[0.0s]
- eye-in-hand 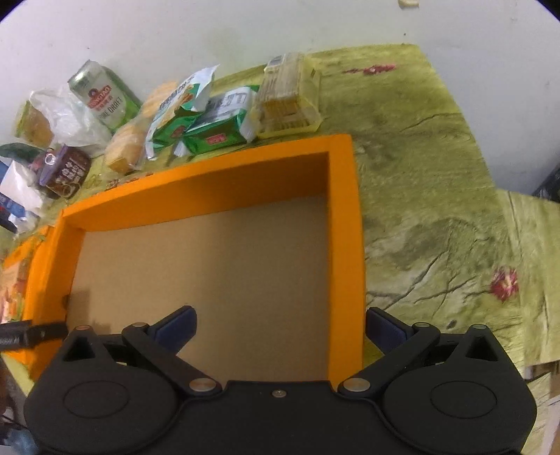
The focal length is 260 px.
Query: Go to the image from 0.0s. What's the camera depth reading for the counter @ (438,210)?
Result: About 6.6 in.
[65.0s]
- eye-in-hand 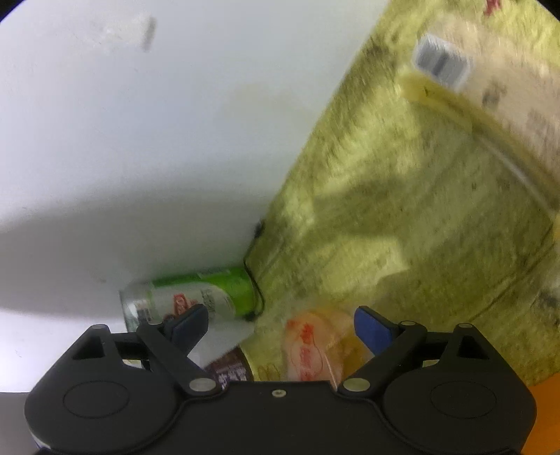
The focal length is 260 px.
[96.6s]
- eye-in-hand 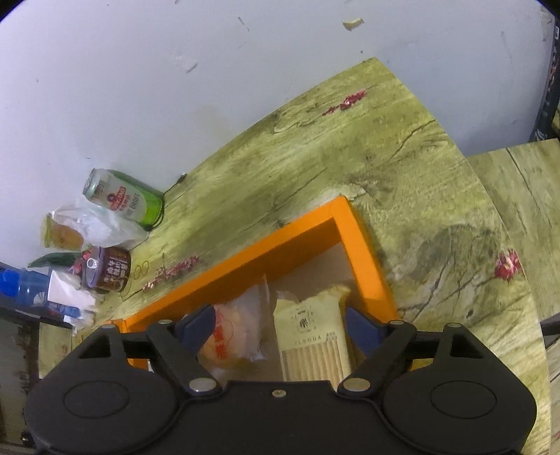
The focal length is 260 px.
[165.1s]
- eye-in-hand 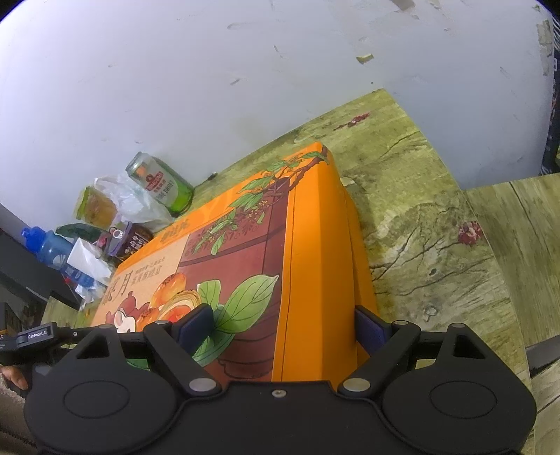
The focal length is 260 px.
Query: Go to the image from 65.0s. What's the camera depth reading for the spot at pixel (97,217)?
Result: About 7.0 in.
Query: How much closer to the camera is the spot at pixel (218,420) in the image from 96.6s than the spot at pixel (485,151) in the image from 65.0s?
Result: 2.1 in.
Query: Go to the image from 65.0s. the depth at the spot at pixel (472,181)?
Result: About 4.2 in.
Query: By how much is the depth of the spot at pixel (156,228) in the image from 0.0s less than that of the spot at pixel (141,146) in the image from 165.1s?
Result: 9.2 in.
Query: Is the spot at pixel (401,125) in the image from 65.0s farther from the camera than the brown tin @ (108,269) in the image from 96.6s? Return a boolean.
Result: False
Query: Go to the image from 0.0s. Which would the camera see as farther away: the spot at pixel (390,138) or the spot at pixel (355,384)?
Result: The spot at pixel (390,138).
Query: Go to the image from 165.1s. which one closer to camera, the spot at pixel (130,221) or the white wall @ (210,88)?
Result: The white wall @ (210,88).
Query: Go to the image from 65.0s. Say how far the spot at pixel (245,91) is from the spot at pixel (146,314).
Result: About 9.0 in.
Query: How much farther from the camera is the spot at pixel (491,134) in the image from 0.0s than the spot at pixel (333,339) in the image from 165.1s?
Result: 9.8 in.
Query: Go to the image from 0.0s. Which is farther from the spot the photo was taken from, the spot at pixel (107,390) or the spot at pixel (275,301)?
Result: The spot at pixel (275,301).
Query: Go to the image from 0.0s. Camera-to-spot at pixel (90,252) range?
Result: About 11.0 in.
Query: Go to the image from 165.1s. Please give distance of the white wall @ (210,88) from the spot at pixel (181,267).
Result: About 14.0 in.
